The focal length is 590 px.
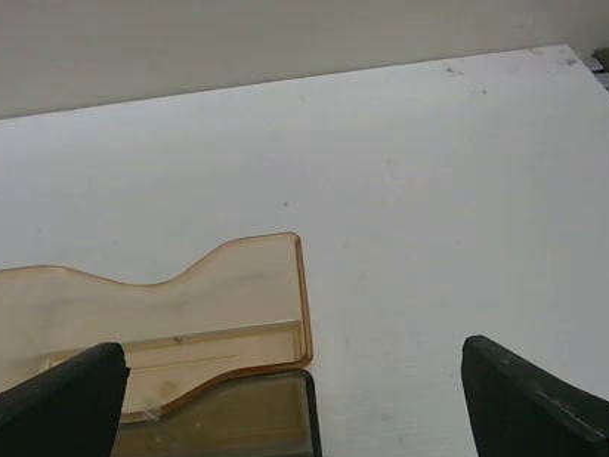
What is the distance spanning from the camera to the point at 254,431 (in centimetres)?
27.4

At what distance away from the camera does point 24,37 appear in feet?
1.596

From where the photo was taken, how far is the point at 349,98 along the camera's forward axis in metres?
0.497

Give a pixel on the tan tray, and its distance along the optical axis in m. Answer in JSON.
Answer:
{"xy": [133, 314], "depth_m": 0.344}

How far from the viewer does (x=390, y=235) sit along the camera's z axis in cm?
37.3

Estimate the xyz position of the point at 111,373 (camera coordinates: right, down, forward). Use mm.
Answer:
(-46, 35, 138)

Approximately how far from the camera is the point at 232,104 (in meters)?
0.511

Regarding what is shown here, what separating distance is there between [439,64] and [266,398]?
1.173 feet

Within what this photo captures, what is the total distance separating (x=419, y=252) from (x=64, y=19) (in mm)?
340

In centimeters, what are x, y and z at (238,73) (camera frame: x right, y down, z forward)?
(-5.7, -13.5, 52.3)

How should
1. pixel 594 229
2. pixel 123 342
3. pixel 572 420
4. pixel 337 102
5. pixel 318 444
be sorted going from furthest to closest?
1. pixel 337 102
2. pixel 594 229
3. pixel 123 342
4. pixel 318 444
5. pixel 572 420

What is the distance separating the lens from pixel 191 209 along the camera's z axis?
1.358 ft

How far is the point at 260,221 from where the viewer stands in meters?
0.397

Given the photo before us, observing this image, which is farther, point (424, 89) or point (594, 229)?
point (424, 89)

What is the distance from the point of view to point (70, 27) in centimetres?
48.4

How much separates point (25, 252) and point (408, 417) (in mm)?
280

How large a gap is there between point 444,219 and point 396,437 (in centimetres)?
15.8

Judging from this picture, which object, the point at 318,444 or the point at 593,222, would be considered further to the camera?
the point at 593,222
